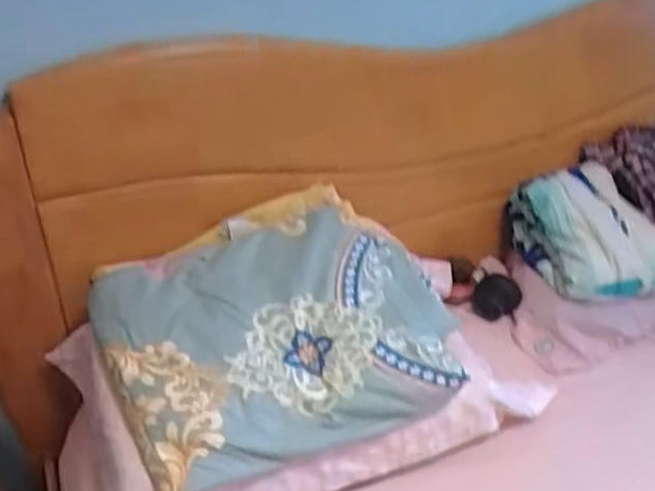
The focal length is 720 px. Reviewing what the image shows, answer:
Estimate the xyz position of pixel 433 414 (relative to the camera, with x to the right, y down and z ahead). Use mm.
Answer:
(155, 247, 1056)

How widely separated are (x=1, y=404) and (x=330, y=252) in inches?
25.01

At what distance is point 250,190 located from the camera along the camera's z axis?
130.3 cm

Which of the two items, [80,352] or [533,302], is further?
[533,302]

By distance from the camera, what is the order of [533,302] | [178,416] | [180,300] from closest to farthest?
[178,416], [180,300], [533,302]

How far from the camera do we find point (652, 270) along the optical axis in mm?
1355

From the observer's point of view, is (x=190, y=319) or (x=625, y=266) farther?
(x=625, y=266)

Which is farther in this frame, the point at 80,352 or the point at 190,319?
the point at 80,352

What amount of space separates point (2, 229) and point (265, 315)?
1.355 feet

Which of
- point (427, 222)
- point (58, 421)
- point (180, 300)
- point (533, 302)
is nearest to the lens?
point (180, 300)

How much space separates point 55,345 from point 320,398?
1.591 ft

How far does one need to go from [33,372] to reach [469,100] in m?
0.874

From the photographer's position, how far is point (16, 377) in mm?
1248

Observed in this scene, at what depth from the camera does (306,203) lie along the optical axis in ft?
4.270

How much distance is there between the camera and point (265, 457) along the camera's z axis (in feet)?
3.171

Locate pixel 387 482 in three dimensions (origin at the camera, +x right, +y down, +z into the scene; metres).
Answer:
(0.091, 0.358, 1.094)

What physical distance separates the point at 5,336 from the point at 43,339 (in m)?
0.060

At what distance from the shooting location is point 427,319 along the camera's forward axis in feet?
3.662

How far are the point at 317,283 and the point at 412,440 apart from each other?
0.291m

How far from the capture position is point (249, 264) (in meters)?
1.141

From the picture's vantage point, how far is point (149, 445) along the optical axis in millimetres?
950

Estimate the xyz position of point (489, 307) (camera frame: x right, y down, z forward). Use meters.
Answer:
(0.316, 0.120, 1.399)

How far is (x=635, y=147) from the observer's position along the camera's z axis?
1460mm
